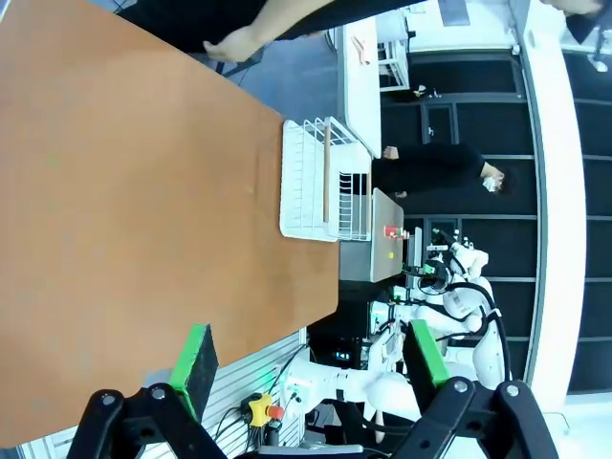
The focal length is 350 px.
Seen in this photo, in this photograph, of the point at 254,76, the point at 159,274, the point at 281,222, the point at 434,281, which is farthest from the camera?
the point at 254,76

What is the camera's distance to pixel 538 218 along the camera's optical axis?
131.63 inches

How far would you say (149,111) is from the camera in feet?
1.50

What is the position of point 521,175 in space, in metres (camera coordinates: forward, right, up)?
(3.445, 2.502, 0.686)

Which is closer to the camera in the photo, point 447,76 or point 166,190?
point 166,190

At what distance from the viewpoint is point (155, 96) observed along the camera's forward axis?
0.47m

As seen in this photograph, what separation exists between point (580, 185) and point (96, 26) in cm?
419.8

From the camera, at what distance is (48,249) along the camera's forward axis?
12.71 inches

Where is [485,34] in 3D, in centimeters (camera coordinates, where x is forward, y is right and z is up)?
(337.0, 221.3, 246.2)

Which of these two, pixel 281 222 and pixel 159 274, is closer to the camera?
pixel 159 274

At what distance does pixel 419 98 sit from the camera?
157.35 inches

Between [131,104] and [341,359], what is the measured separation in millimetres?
2572

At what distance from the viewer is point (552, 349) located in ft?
10.12

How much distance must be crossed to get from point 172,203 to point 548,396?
443.1cm

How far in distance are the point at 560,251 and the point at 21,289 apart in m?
4.17

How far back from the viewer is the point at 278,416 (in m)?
0.86

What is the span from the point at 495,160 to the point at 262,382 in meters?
3.78

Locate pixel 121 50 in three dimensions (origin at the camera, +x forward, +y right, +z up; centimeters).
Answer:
(39.0, -25.8, 25.9)

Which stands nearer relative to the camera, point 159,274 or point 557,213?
point 159,274

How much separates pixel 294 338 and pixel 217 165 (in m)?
0.72

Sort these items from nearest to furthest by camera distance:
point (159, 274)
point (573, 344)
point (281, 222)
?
point (159, 274) → point (281, 222) → point (573, 344)

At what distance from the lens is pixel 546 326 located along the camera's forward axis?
123.44 inches

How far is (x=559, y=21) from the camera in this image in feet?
8.33
